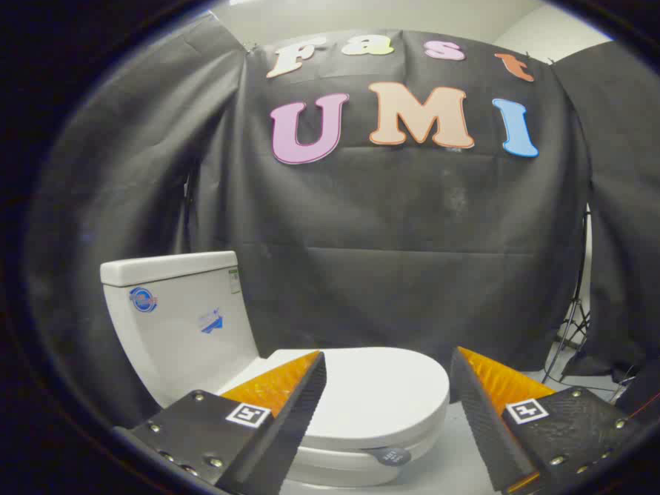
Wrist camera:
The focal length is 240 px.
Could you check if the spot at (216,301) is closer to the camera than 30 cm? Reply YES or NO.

NO

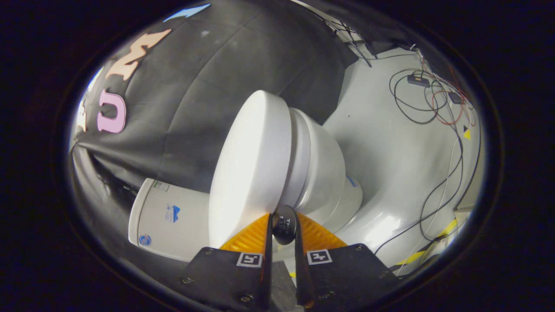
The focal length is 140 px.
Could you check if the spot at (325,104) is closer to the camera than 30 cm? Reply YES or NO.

NO

